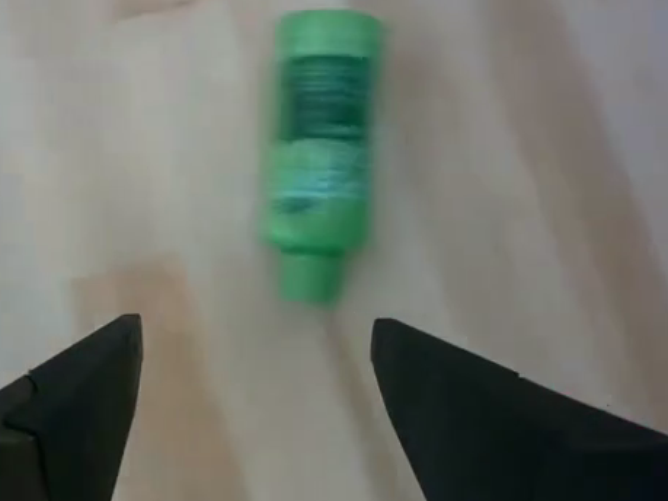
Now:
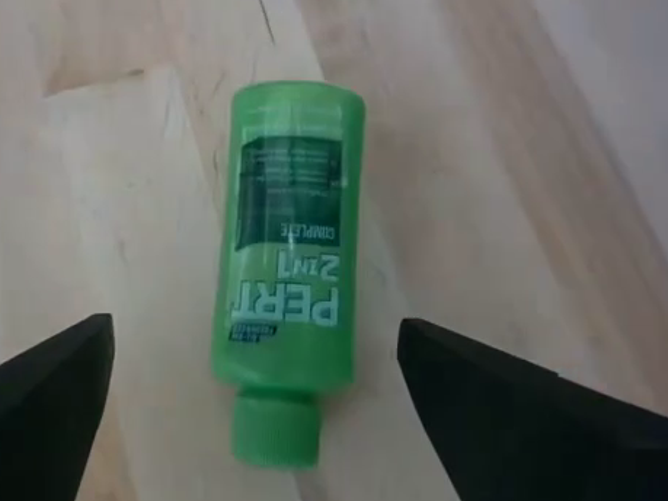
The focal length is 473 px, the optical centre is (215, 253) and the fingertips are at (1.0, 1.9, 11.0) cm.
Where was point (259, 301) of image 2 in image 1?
[300, 182]
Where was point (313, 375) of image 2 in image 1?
[338, 236]
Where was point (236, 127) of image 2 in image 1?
[279, 48]
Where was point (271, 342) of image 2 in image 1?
[307, 213]
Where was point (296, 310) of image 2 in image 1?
[327, 188]
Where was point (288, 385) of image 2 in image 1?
[320, 244]
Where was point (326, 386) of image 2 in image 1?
[348, 245]
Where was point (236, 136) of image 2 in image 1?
[279, 55]
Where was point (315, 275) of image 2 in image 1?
[343, 163]
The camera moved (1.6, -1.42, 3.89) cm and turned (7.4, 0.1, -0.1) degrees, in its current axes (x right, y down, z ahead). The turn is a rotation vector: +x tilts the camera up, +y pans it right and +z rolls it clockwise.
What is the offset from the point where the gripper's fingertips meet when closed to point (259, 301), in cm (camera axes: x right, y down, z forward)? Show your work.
In image 1: (300, 182)
Lens distortion: small
With the camera's turn undone = (300, 182) rotated by (-7.4, -0.1, 0.1) degrees = (298, 244)
Shift in y = 244 − 301 = -57 px
Pixels from centre = 244 − 253 = -9 px
Depth = (focal length × move down − pixels from centre × move ahead) ÷ shift = (473 × (-1.42) − (-9) × 3.89) ÷ (-57) = (-671.66 − (-35.01)) ÷ (-57) = -636.65 ÷ (-57) = 11.2 cm
Right of the camera = (x − centre x) × depth ÷ focal length = (259 − 215) × 11.2 ÷ 473 = 1.0 cm
Down from the camera = (y − centre y) × depth ÷ focal length = (301 − 253) × 11.2 ÷ 473 = 1.1 cm
From the fingertips = (right, down, depth) − fingertips = (1.0, 1.1, 11.2) − (1.0, 1.9, 11.0) = (0.0, -0.8, 0.2) cm
If I closed now, would that point be between the fingertips? yes
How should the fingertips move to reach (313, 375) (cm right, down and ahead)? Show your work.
In image 1: (338, 236)
Lens distortion: small
With the camera's turn undone = (338, 236) rotated by (-7.4, -0.1, 0.1) degrees = (338, 297)
Shift in y = 297 − 375 = -78 px
Pixels from centre = 297 − 253 = 44 px
Depth = (focal length × move down − pixels from centre × move ahead) ÷ shift = (473 × (-1.42) − 44 × 3.89) ÷ (-78) = (-671.66 − 171.16) ÷ (-78) = -842.82 ÷ (-78) = 10.8 cm
Right of the camera = (x − centre x) × depth ÷ focal length = (313 − 215) × 10.8 ÷ 473 = 2.2 cm
Down from the camera = (y − centre y) × depth ÷ focal length = (375 − 253) × 10.8 ÷ 473 = 2.8 cm
From the fingertips = (right, down, depth) − fingertips = (2.2, 2.8, 10.8) − (1.0, 1.9, 11.0) = (1.2, 0.9, -0.2) cm
If I closed now, would that point be between the fingertips? yes
